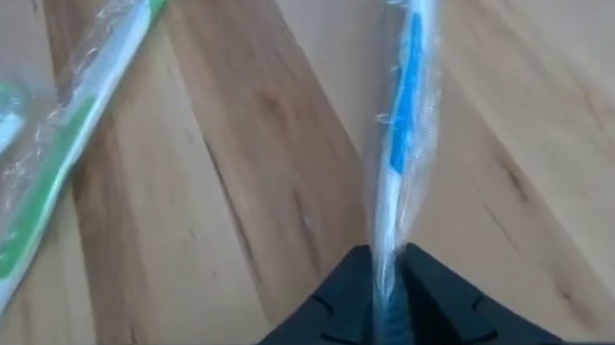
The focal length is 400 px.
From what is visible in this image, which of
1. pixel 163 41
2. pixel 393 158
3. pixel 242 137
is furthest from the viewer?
pixel 163 41

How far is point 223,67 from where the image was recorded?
144mm

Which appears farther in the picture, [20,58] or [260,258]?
[20,58]

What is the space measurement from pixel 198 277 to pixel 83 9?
0.388 ft

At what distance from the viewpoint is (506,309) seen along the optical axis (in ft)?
0.210

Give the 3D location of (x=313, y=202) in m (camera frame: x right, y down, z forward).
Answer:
(0.002, 0.009, 0.117)

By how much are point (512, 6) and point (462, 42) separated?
26 mm

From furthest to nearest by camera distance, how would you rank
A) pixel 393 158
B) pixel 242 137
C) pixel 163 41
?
pixel 163 41 > pixel 242 137 > pixel 393 158

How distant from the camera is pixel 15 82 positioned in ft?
0.492

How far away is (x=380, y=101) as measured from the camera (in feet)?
0.426

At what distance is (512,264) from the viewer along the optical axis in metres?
0.101

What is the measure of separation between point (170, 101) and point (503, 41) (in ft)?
0.379

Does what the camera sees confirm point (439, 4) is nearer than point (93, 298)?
No

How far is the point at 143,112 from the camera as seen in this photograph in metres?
0.139

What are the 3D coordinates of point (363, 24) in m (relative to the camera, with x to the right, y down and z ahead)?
(0.021, -0.053, 0.146)

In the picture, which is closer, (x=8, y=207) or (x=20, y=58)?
(x=8, y=207)

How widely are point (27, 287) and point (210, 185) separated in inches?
2.17

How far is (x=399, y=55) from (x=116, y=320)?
117 mm

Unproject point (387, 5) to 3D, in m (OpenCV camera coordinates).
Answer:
(0.030, -0.062, 0.149)

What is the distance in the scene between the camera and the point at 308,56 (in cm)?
14.2

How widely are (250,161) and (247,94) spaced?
2.5cm

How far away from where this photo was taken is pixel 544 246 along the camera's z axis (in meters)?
0.102

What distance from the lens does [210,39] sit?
150 millimetres
